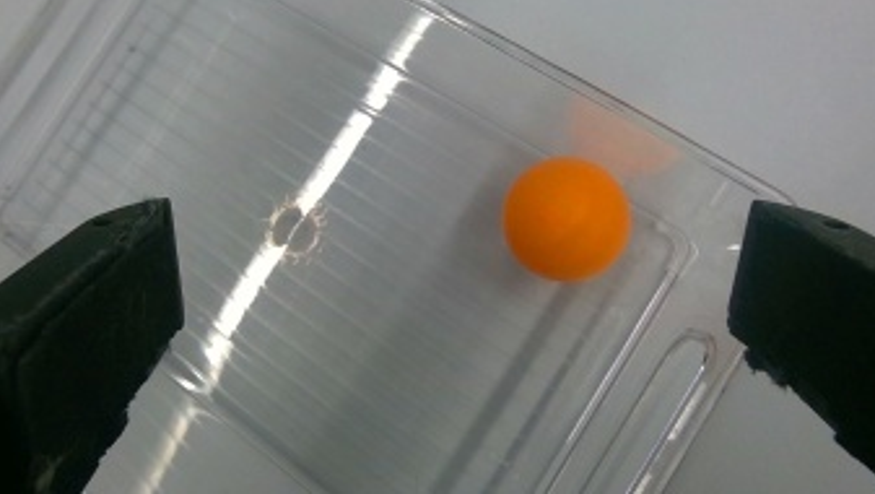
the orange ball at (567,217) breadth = 4.1 cm
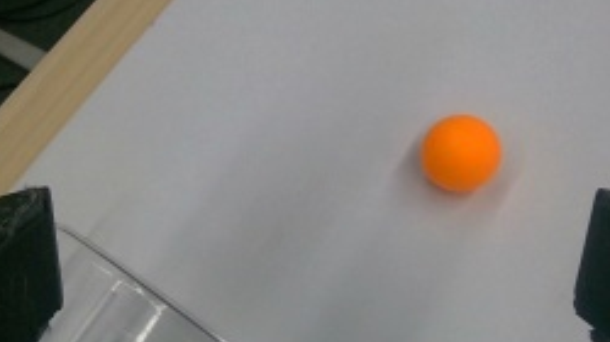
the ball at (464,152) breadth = 4.0 cm
